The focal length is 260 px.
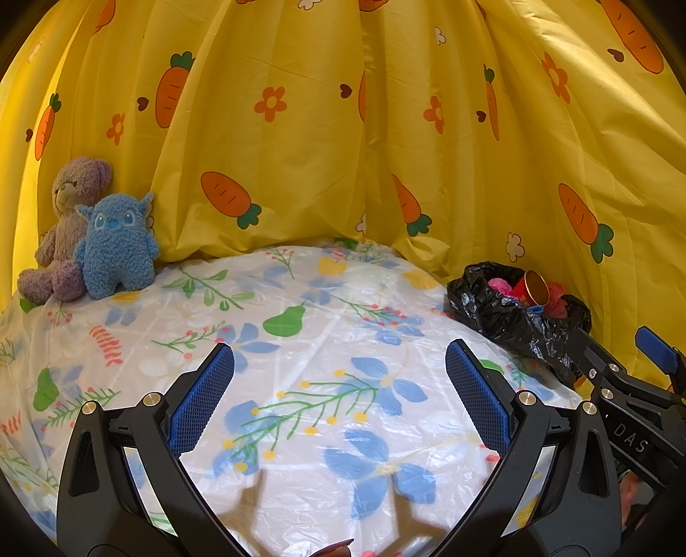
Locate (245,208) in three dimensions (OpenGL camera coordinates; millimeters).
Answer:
(-217, 148, -558)

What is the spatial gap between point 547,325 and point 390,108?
52.1 centimetres

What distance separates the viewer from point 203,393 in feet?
0.24

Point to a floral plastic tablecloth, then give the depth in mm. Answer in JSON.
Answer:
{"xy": [299, 342], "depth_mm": 339}

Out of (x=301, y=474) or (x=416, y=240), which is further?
(x=416, y=240)

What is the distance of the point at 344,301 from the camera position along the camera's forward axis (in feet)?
1.47

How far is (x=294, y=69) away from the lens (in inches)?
16.19

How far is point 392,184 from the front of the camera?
596 mm

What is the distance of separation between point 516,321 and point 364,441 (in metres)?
0.29

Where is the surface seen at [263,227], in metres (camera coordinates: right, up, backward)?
(-0.175, 0.103, -0.574)

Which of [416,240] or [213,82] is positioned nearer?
[213,82]

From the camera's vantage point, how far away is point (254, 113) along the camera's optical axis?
1.543ft

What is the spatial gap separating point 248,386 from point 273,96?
1.764 ft

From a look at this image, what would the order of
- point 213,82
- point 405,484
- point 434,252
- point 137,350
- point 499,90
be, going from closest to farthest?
point 405,484 < point 137,350 < point 499,90 < point 213,82 < point 434,252

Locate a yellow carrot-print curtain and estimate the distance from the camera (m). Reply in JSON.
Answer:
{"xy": [343, 127], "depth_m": 0.472}

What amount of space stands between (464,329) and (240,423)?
0.35 m

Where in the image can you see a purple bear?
(64,227)

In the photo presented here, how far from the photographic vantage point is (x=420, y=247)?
594 millimetres

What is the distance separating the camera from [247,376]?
10.64 inches

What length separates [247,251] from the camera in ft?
1.95

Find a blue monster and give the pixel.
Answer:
[114,248]
